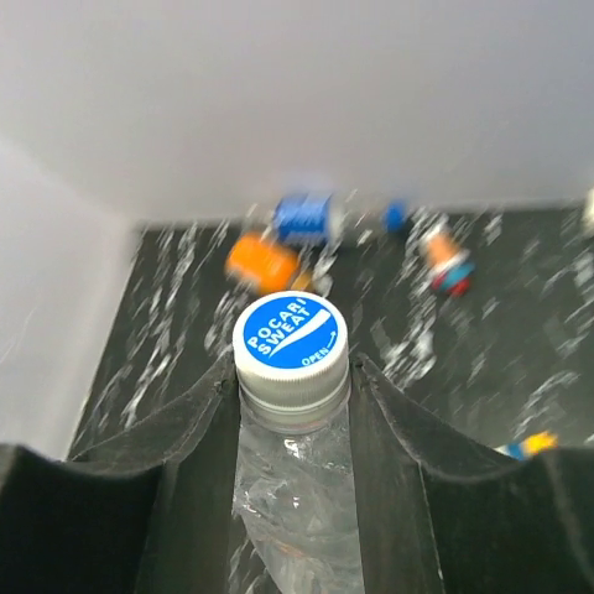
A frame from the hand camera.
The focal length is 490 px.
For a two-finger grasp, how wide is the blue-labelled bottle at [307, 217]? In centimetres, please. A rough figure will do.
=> 7 centimetres
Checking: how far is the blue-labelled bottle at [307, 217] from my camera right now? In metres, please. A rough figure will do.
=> 0.64 metres
